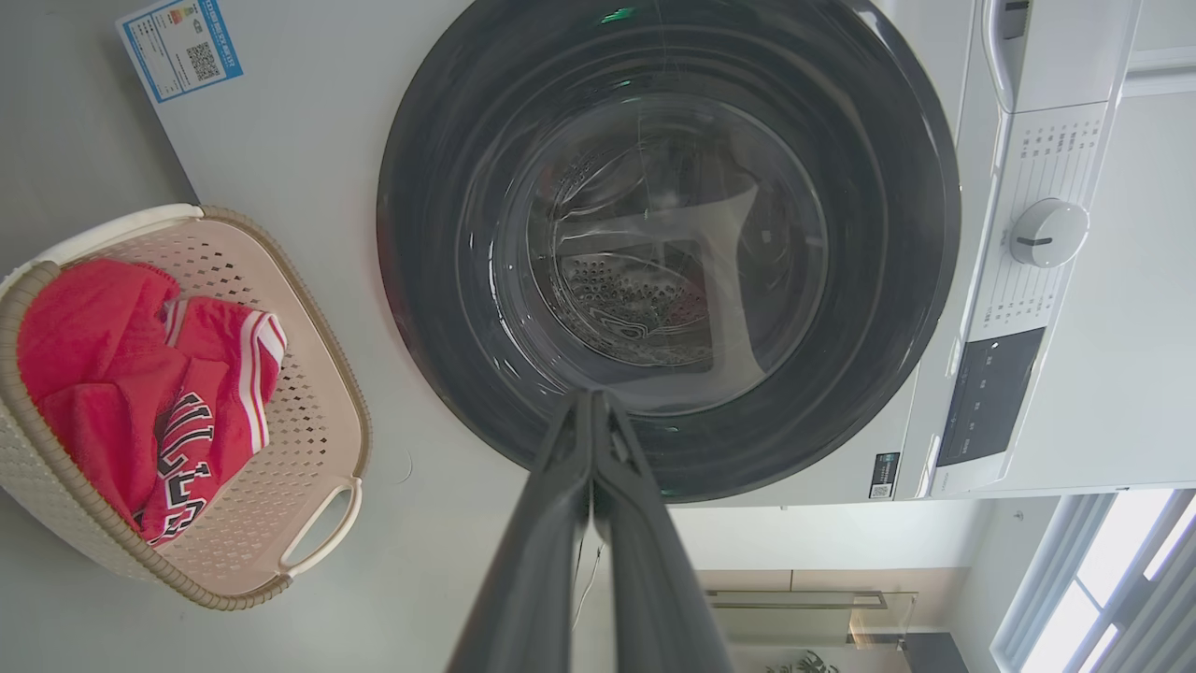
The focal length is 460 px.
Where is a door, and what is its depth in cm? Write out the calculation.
Location: (897, 233)
Opposite edges: (379, 251), (956, 251)
Size in the image = 956 - 379 = 577 px
True size ≈ 44.5 cm
Depth = focal length · true size / size in the image = 460 · 44.5 / 577 = 35.5 cm
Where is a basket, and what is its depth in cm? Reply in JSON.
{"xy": [319, 411], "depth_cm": 44.4}
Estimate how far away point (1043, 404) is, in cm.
43.7
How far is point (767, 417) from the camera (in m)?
0.42
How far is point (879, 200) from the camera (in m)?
0.33
